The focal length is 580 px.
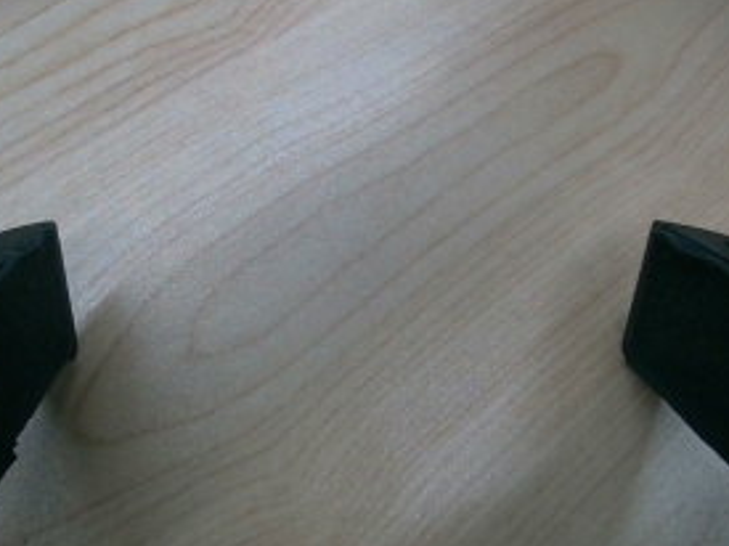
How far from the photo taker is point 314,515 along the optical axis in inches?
3.40

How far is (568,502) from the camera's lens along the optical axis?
0.297ft

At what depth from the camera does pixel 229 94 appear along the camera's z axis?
0.113m

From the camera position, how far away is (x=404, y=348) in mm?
97

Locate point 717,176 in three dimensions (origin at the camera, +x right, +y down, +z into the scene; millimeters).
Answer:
(67, -19, 116)

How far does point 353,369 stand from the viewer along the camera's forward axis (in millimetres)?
95

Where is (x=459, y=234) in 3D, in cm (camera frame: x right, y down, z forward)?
(1.7, -0.7, 10.6)

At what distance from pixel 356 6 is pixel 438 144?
0.038 metres

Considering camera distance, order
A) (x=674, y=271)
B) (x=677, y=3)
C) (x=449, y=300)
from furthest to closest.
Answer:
(x=677, y=3), (x=449, y=300), (x=674, y=271)

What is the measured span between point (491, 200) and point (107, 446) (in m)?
0.079

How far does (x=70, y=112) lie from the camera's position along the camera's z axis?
107 mm

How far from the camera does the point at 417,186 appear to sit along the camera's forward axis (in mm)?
109

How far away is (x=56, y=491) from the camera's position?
0.274 feet

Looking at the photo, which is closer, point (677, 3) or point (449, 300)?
point (449, 300)

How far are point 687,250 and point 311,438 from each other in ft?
0.193

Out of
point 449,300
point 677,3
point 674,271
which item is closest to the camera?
point 674,271

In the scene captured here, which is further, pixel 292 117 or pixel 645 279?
pixel 292 117

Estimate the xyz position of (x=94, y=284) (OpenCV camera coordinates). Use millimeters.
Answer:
(-47, 2, 96)

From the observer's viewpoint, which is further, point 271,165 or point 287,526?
point 271,165

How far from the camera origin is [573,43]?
0.126m

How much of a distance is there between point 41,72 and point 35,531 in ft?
0.282

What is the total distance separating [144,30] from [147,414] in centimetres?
8.0
